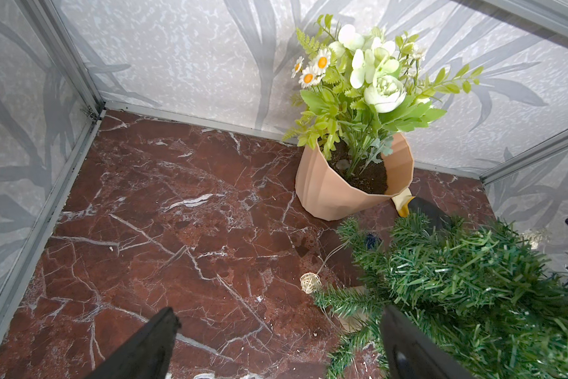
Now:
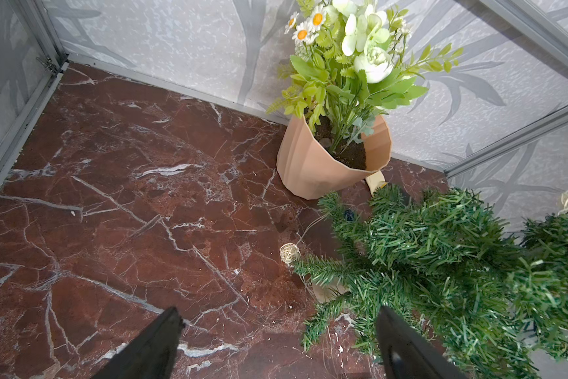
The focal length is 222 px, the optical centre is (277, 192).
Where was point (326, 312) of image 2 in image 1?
[352, 344]
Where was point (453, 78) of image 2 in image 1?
[480, 84]
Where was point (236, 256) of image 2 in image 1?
[258, 283]
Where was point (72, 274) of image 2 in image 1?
[111, 306]
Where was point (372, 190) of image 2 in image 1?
[398, 206]
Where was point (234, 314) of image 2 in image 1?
[258, 343]
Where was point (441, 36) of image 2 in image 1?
[462, 45]
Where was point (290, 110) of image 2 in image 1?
[303, 142]
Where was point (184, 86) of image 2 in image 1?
[204, 119]
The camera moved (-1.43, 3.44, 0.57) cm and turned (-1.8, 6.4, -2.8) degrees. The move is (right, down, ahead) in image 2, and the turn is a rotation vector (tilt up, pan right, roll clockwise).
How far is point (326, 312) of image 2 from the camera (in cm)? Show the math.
Match in image 1: (352, 344)
Lens distortion: small, but non-square pixels can throw off triangulation
Depth ≈ 36.0 cm
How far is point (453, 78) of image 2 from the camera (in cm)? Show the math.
Match in image 1: (480, 84)
Lens distortion: small, but non-square pixels can throw off triangulation
Depth ≈ 53.0 cm
